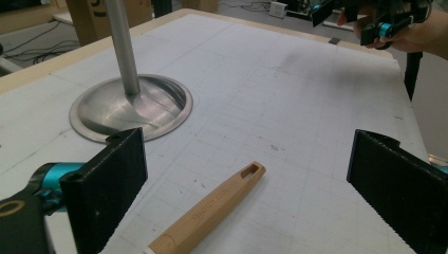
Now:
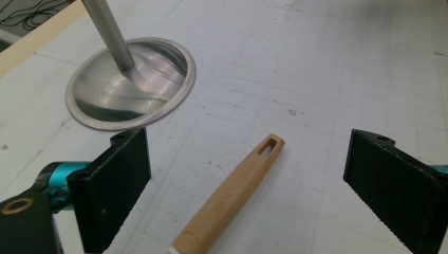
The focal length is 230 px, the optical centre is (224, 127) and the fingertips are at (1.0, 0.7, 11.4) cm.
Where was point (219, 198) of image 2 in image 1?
[200, 207]
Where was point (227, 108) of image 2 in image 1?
[217, 138]
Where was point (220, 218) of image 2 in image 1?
[199, 226]
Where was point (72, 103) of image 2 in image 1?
[75, 116]
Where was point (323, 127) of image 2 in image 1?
[301, 163]
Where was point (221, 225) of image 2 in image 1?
[199, 234]
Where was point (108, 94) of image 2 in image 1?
[111, 112]
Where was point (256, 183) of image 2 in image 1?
[236, 201]
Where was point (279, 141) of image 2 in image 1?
[261, 167]
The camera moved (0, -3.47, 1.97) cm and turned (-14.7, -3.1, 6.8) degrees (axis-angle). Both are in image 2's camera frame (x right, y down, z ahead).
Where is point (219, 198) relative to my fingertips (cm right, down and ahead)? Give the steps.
In image 1: (200, 207)
Lens distortion: small
With the camera's turn undone = (200, 207) rotated by (14.7, 3.1, -6.8) degrees = (219, 146)
Disparity in y = 146 - 198 = -52 px
Pixels from centre = 146 - 127 = 19 px
Depth = (focal length * move down - pixels from centre * move ahead) / disparity = (230 * (-3.47) - 19 * 1.97) / (-52) = (-798.1 - 37.43) / (-52) = -835.53 / (-52) = 16.1 cm
Right of the camera = (x - centre x) * depth / focal length = (219 - 224) * 16.1 / 230 = -0.3 cm
Down from the camera = (y - centre y) * depth / focal length = (198 - 127) * 16.1 / 230 = 5.0 cm
From the fingertips = (right, down, depth) - fingertips = (-0.3, 5.0, 16.1) - (1.0, 0.7, 11.4) = (-1.3, 4.3, 4.7) cm
Between the fingers? no
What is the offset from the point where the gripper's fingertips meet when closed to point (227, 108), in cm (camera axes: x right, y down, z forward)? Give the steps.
In image 1: (217, 138)
Lens distortion: small
With the camera's turn undone = (217, 138) rotated by (14.7, 3.1, -6.8) degrees = (227, 78)
Disparity in y = 78 - 108 = -30 px
Pixels from centre = 78 - 127 = -49 px
Depth = (focal length * move down - pixels from centre * move ahead) / disparity = (230 * (-3.47) - (-49) * 1.97) / (-30) = (-798.1 - (-96.53)) / (-30) = -701.57 / (-30) = 23.4 cm
Right of the camera = (x - centre x) * depth / focal length = (227 - 224) * 23.4 / 230 = 0.3 cm
Down from the camera = (y - centre y) * depth / focal length = (108 - 127) * 23.4 / 230 = -1.9 cm
From the fingertips = (right, down, depth) - fingertips = (0.3, -1.9, 23.4) - (1.0, 0.7, 11.4) = (-0.7, -2.6, 12.0) cm
Between the fingers? no
